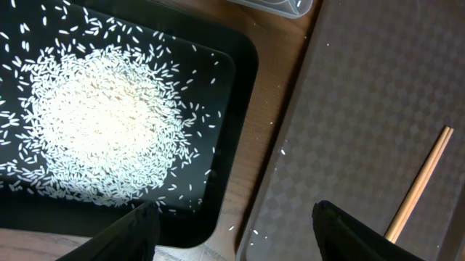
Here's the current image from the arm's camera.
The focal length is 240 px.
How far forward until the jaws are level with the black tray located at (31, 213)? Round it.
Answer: 7 centimeters more.
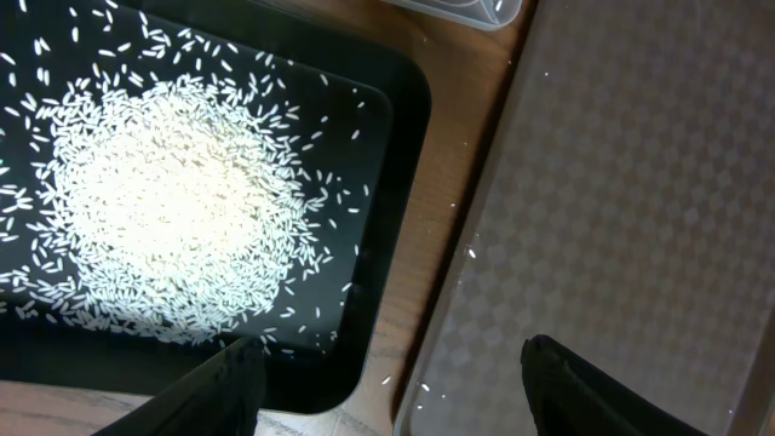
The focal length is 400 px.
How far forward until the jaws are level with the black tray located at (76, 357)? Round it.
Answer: 7 centimeters more.
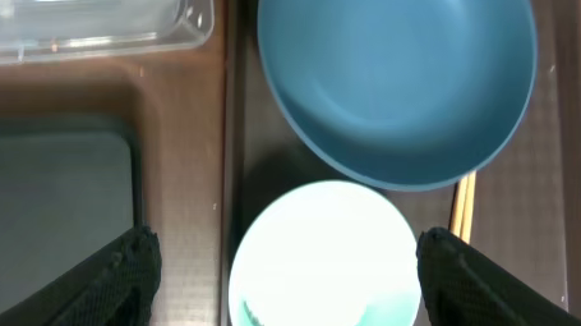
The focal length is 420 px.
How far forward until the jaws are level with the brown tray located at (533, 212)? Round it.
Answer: 20 centimeters more.
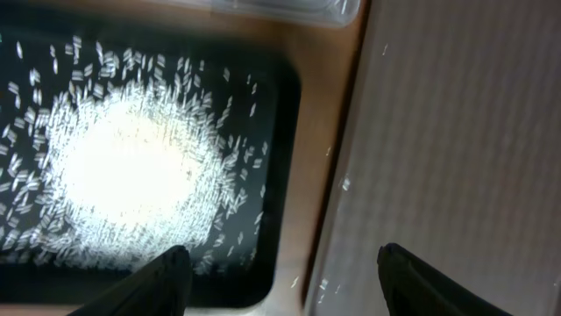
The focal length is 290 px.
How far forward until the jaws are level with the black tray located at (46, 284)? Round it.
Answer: 7 centimeters more.
